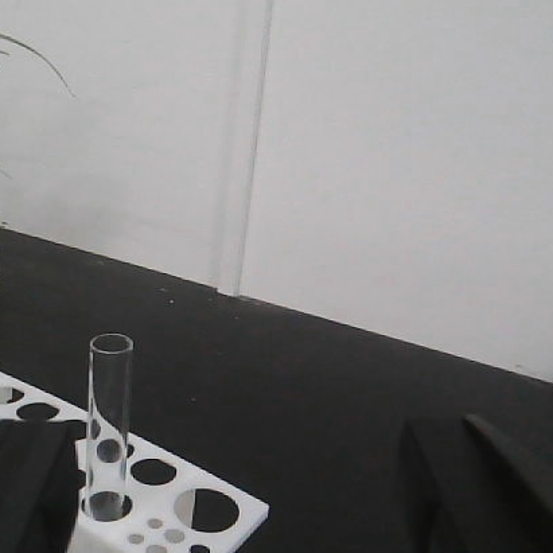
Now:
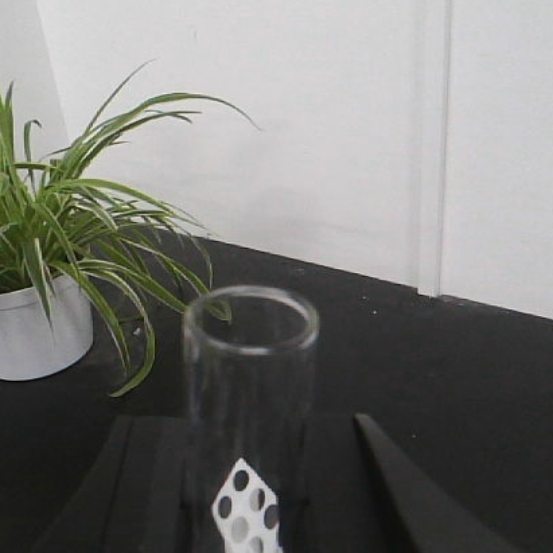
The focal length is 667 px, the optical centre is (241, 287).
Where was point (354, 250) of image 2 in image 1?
[158, 247]
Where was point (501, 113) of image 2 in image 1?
[308, 113]
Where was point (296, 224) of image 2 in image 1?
[102, 215]
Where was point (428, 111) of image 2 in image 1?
[243, 105]
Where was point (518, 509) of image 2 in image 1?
[290, 462]
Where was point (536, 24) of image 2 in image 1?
[345, 31]
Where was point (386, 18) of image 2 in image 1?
[213, 8]
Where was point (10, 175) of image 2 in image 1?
out of view
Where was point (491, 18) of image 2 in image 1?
[307, 20]
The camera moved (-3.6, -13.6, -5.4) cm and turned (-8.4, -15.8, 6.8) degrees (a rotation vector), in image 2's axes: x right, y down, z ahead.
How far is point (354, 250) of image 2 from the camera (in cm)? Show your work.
Same point in image 1: (158, 247)
Lens distortion: small
Corrected for the turn = (158, 247) rotated by (8.4, 15.8, -6.8) degrees = (333, 146)
Shift in y = 146 - 250 = -104 px
Pixels from centre = 146 - 287 = -141 px
Depth = (focal length * move down - pixels from centre * move ahead) / shift = (667 * (-13.6) - (-141) * (-5.4)) / (-104) = (-9071.2 - 761.4) / (-104) = -9832.6 / (-104) = 94.5 cm
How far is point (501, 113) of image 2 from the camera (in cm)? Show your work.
Same point in image 1: (308, 113)
Lens distortion: small
Corrected for the turn = (308, 113) rotated by (8.4, 15.8, -6.8) degrees = (483, -32)
Shift in y = -32 - 113 = -145 px
Pixels from centre = -32 - 287 = -319 px
Depth = (focal length * move down - pixels from centre * move ahead) / shift = (667 * (-13.6) - (-319) * (-5.4)) / (-145) = (-9071.2 - 1722.6) / (-145) = -10793.8 / (-145) = 74.4 cm
